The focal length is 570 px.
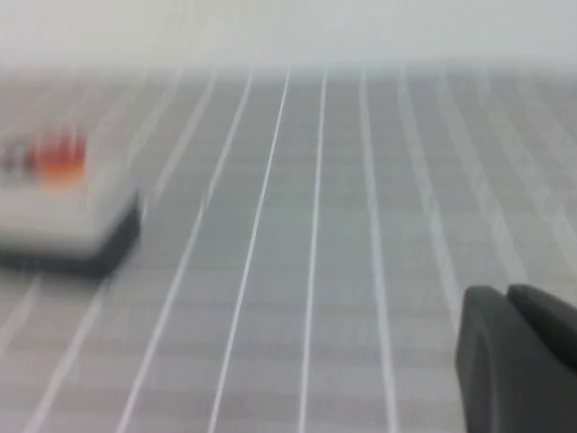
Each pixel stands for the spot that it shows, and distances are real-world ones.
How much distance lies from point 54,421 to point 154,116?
403 millimetres

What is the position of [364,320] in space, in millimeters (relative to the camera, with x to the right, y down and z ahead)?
(49, 67, 363)

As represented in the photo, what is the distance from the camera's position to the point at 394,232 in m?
0.444

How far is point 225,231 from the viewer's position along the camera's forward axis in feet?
1.472

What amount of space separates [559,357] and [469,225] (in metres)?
0.385

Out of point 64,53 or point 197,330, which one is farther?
point 64,53

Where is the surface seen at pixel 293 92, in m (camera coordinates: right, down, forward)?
(0.006, -0.152, 0.694)

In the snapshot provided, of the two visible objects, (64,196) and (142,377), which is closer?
(142,377)

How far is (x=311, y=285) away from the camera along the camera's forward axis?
0.392m

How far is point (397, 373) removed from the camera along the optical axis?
32.6 cm

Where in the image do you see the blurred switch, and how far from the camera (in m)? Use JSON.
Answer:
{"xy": [61, 224], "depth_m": 0.374}

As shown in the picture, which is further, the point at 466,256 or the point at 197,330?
the point at 466,256

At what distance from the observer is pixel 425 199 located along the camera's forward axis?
0.483 metres

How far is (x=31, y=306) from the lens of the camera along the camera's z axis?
0.378m

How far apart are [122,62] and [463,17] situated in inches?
17.14

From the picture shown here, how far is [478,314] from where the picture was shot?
0.333ft

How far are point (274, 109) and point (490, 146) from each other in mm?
238

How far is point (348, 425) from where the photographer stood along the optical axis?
29.8cm
